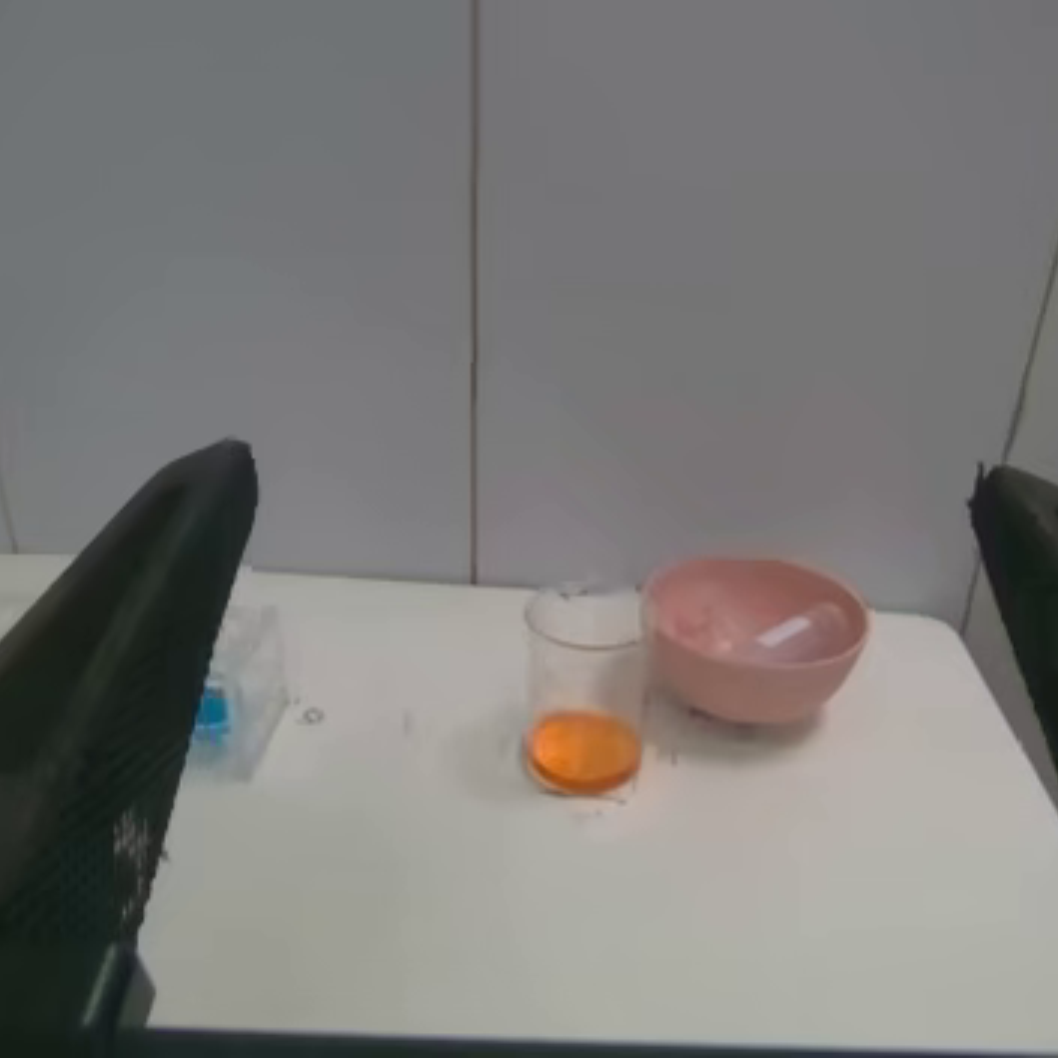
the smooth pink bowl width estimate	14.7 cm.
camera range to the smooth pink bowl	70.8 cm.
